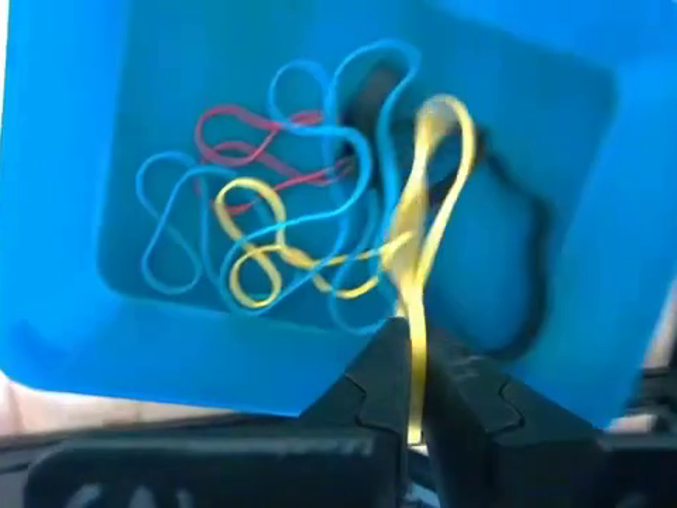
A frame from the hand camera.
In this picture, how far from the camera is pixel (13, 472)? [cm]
Approx. 21.6 cm.

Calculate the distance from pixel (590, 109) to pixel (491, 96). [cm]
Approx. 5.6 cm.

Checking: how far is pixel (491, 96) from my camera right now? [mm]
Approx. 216 mm.

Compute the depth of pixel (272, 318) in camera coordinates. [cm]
Approx. 23.1 cm.

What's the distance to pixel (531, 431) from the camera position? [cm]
Approx. 5.6 cm.

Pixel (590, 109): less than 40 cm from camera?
Yes.

